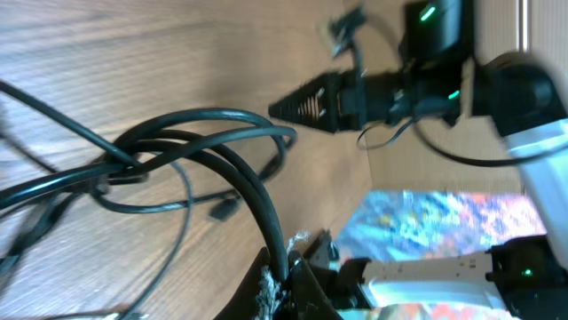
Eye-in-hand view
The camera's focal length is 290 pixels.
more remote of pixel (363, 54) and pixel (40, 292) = pixel (363, 54)
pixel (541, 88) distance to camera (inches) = 10.1
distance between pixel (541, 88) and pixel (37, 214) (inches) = 18.7
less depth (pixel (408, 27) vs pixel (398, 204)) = pixel (408, 27)
